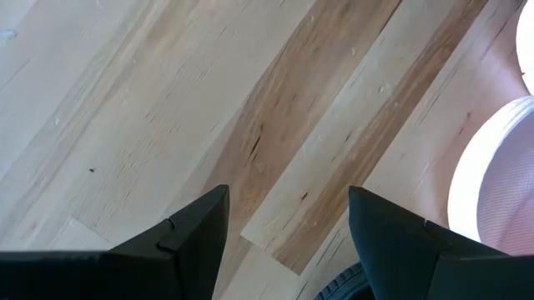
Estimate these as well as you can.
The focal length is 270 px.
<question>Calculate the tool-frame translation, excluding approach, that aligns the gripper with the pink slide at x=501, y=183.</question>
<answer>right by 136 millimetres and down by 21 millimetres</answer>
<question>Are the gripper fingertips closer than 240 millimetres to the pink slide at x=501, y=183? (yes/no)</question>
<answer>yes</answer>
